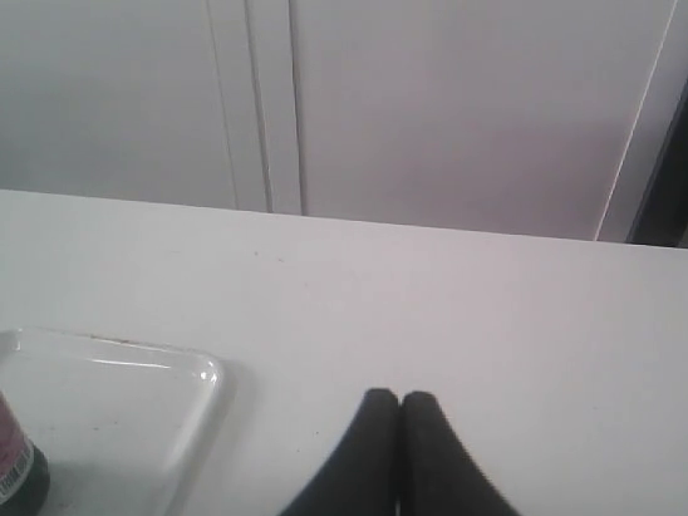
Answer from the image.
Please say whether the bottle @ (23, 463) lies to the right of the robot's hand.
no
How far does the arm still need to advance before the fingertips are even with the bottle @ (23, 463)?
0.201 m
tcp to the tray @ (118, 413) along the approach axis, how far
0.284 m
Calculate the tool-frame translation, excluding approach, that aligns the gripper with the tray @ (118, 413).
0.197 m left, then 0.175 m down
